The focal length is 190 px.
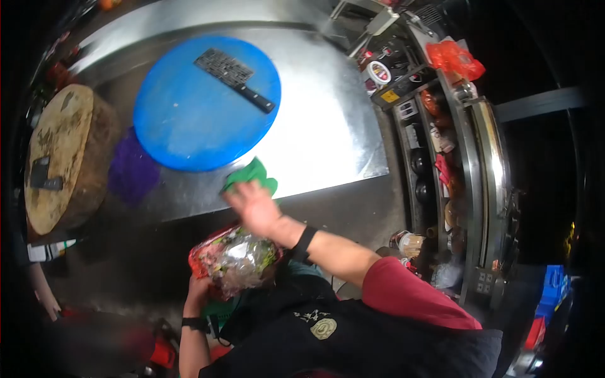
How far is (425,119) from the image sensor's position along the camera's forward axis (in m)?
1.27

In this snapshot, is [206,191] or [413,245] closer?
[206,191]

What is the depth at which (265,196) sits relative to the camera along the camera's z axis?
0.43 metres

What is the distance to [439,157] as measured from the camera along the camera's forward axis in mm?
1265

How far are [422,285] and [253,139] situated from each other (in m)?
0.46

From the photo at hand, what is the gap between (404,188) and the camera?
1630 mm

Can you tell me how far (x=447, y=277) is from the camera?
1.23m

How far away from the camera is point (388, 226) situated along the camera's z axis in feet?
5.43

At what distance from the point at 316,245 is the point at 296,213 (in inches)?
40.07

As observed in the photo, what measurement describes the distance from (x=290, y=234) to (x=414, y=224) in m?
1.58

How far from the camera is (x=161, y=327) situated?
0.79 meters

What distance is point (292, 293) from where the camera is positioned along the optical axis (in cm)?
49.1

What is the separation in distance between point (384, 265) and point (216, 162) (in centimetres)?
41.8

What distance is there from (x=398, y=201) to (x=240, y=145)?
167.9 cm

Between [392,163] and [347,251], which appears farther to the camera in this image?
[392,163]

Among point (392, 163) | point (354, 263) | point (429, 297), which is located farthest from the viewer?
point (392, 163)

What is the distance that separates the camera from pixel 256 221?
0.40m

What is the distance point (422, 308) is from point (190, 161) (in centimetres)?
51.8

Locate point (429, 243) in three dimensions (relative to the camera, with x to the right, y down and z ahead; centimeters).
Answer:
(113.2, 49.3, 146.5)

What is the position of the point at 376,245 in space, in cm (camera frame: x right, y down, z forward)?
(63.3, 49.3, 160.5)

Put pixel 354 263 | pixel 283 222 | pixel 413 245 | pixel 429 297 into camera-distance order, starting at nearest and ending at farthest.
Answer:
pixel 429 297
pixel 354 263
pixel 283 222
pixel 413 245

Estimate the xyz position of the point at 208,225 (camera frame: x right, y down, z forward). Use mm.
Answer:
(-874, 324, 1567)
